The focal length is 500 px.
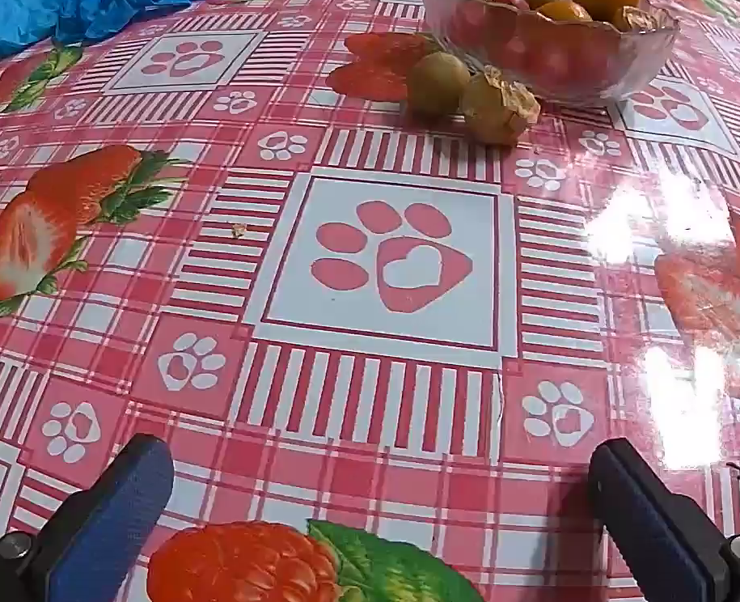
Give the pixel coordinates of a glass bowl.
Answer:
(608, 64)

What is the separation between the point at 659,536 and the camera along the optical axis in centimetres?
7.2

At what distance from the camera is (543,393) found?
0.405 ft

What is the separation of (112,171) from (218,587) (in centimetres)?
16.0

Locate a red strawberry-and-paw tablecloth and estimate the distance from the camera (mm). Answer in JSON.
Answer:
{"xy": [398, 262], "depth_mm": 149}

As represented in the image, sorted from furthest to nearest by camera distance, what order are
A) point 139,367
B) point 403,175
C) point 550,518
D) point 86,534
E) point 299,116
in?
point 299,116 > point 403,175 > point 139,367 > point 550,518 > point 86,534

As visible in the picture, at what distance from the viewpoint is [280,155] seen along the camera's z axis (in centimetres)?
18.0

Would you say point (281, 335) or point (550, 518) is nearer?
point (550, 518)

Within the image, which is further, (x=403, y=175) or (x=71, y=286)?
(x=403, y=175)

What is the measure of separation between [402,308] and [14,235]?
0.154 meters

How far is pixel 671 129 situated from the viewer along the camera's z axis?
0.196 m

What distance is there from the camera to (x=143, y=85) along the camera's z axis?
220 millimetres

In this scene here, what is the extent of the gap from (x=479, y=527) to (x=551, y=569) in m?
0.020

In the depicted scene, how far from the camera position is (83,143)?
0.193 meters

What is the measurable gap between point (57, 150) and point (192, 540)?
7.29 inches

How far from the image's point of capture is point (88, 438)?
0.116 metres

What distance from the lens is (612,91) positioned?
18.8 centimetres

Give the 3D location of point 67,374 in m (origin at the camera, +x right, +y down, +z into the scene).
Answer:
(-0.089, 0.022, 0.127)

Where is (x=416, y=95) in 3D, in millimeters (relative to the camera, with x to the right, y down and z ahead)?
(18, -81, 184)
